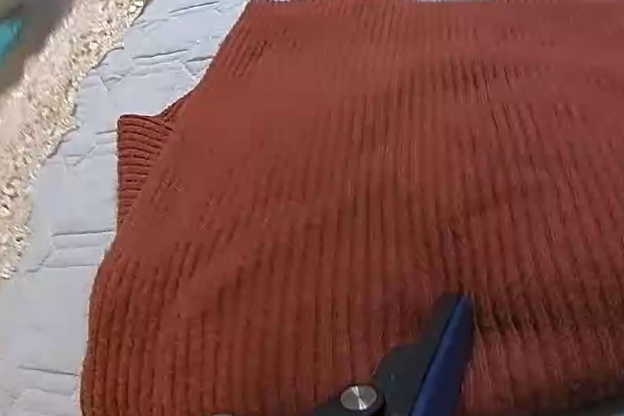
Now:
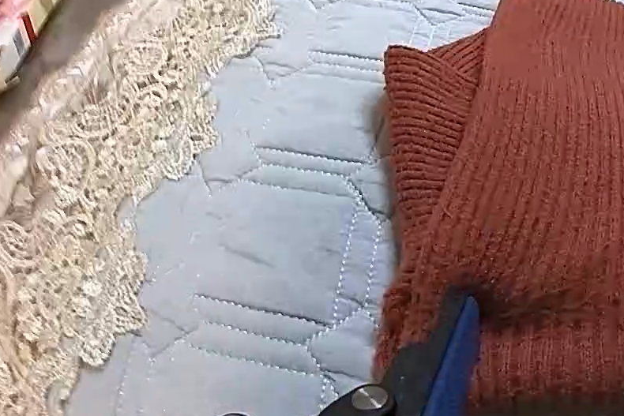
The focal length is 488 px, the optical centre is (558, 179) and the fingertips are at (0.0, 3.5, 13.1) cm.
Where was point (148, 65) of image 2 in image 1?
[0, 181]
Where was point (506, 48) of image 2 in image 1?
[216, 84]
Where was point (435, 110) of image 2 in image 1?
[143, 169]
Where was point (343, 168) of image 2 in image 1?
[102, 239]
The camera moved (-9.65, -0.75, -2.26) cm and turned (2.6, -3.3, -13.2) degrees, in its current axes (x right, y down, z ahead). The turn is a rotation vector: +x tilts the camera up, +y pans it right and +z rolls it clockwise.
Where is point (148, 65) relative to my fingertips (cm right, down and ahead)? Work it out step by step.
Same point in image 1: (0, 181)
Lens distortion: too large to triangulate
Estimated depth ≈ 17.2 cm
Right of the camera ≈ -20.2 cm
Down from the camera ≈ -5.6 cm
From the fingertips = (right, down, depth) - fingertips = (-20.2, -5.6, 17.2) - (0.0, 3.5, 13.1) = (-20.2, -9.1, 4.1) cm
Between the fingers? no
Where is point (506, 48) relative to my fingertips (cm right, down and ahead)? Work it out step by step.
Same point in image 1: (216, 84)
Lens distortion: too large to triangulate
Estimated depth ≈ 18.8 cm
Right of the camera ≈ -2.1 cm
Down from the camera ≈ -5.2 cm
From the fingertips = (right, down, depth) - fingertips = (-2.1, -5.2, 18.8) - (0.0, 3.5, 13.1) = (-2.1, -8.7, 5.7) cm
Between the fingers? no
